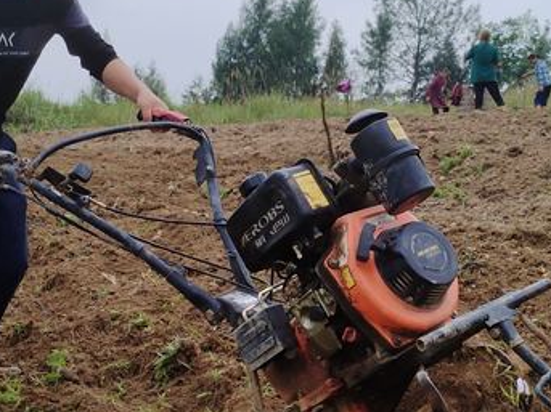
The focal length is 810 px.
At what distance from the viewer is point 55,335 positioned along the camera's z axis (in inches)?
164

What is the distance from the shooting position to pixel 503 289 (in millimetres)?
4031

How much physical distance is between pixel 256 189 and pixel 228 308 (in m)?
0.41

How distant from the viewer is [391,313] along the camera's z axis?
217cm

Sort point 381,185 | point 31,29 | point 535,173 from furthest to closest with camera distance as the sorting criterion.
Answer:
point 535,173 → point 31,29 → point 381,185

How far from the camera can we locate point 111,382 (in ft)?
12.2

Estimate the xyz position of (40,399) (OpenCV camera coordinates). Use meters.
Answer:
(-1.02, 0.85, 3.50)

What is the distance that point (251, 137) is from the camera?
862cm

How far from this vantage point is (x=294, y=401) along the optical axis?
253 centimetres

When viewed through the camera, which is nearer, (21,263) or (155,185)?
(21,263)

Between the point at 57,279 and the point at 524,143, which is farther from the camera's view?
the point at 524,143

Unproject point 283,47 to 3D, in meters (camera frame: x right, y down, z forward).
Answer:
(0.47, -8.62, 45.35)

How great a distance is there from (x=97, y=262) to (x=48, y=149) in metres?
2.52

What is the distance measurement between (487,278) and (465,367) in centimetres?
131

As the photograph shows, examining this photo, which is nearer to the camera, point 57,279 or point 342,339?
point 342,339

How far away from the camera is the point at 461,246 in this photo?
4627 mm

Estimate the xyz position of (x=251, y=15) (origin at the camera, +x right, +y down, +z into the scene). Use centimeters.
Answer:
(-132, -1063, 4671)

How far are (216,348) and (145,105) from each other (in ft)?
4.08

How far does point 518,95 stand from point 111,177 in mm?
15482

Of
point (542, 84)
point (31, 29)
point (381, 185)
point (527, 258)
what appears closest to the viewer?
point (381, 185)

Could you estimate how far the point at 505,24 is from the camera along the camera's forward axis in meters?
44.6

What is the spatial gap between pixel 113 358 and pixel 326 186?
189 centimetres

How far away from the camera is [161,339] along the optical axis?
3.96 metres
